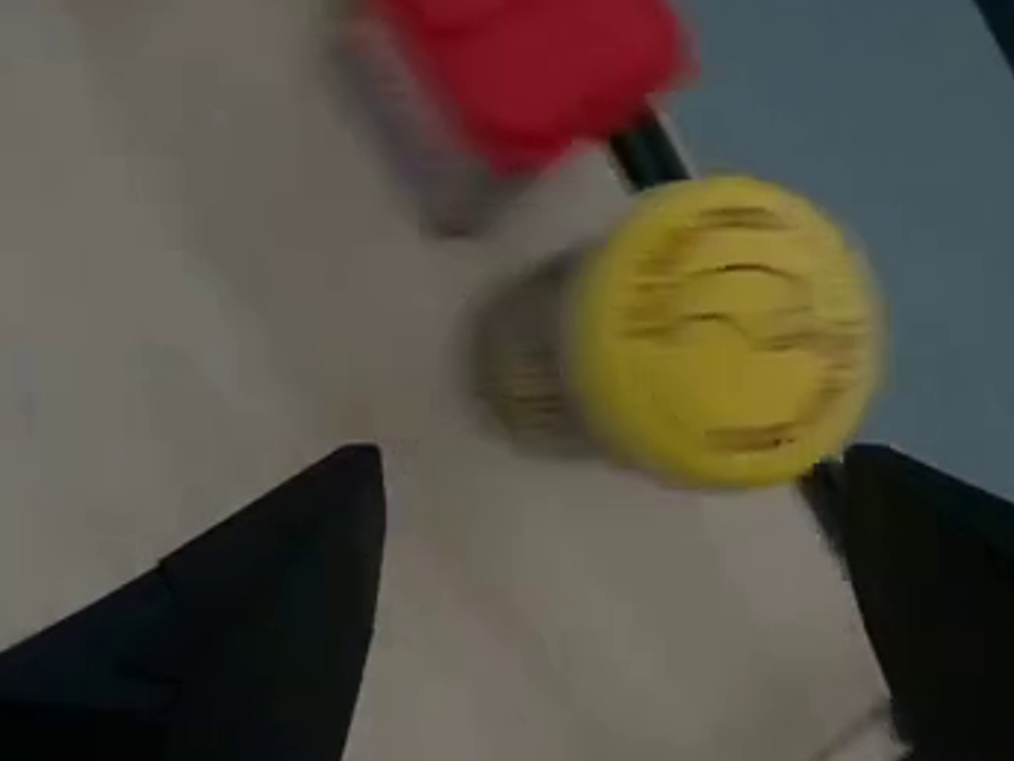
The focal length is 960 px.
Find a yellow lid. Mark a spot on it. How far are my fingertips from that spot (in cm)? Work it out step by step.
Where the fingertips would meet: pixel (615, 475), depth: about 10.9 cm
Yellow lid: pixel (726, 308), depth: about 14.2 cm
Forward = object depth - fingertip depth = 14.2 - 10.9 = 3.3 cm
Right of the fingertips: about 2.0 cm
Down from the fingertips: about -1.9 cm
Distance = sqrt(forward^2 + right^2 + down^2) = sqrt(3.3^2 + 2.0^2 + (-1.9)^2) = 4.3 cm
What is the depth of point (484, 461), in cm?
24.6
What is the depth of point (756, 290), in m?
0.143
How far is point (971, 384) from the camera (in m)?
1.337
